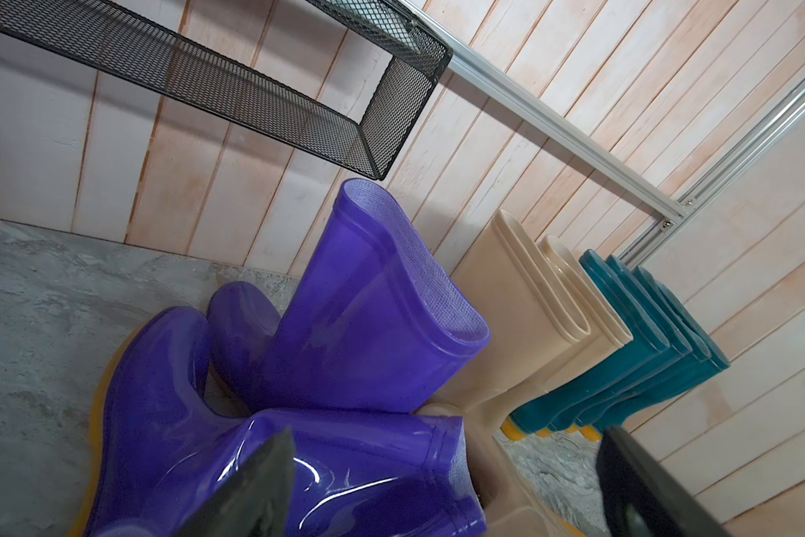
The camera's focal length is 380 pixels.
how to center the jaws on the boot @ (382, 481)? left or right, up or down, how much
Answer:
4.3 cm to the left / 16.9 cm down.
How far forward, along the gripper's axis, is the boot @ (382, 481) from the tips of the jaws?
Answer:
9.4 cm.
